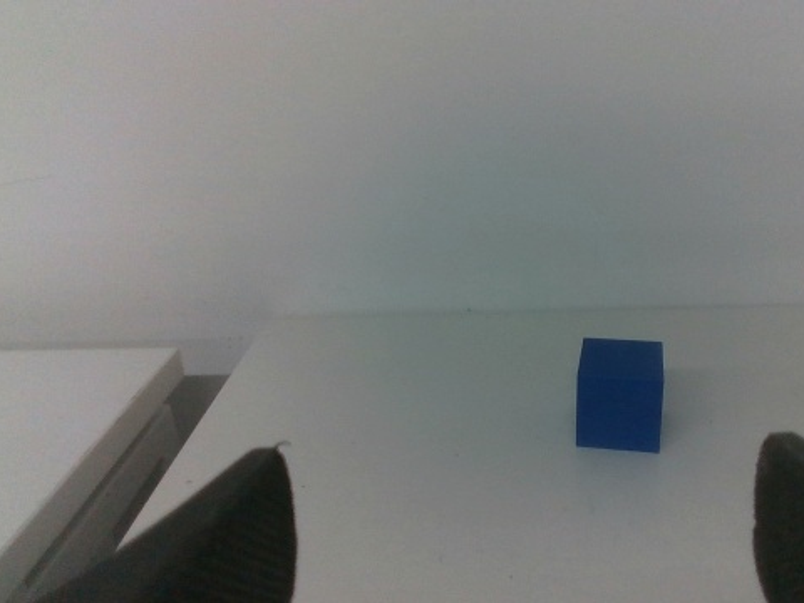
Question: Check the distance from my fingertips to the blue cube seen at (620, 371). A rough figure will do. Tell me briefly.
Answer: The separation between the fingertips and the blue cube seen at (620, 371) measures 34 cm.

